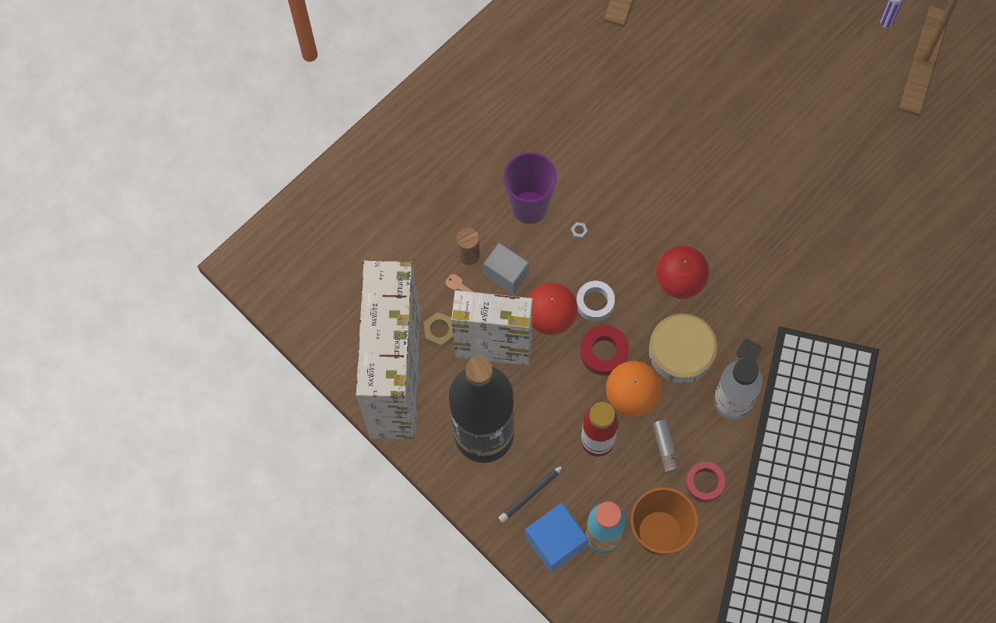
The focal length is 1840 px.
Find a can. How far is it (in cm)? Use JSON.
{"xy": [682, 348], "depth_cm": 233.6}
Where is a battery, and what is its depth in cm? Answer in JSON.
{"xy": [665, 446], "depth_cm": 231.4}
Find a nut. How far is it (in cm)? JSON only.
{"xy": [434, 322], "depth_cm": 237.1}
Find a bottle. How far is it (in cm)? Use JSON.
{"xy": [604, 527], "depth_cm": 217.1}
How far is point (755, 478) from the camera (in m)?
2.305
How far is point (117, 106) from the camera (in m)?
3.318
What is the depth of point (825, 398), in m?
2.332
